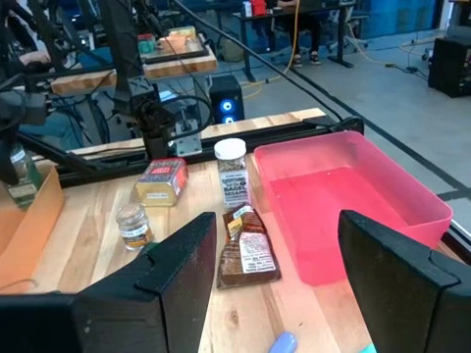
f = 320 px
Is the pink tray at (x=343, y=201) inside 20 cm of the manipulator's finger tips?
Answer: no
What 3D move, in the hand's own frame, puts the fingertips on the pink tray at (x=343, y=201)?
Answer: right by 13.2 cm, down by 16.3 cm and forward by 37.8 cm
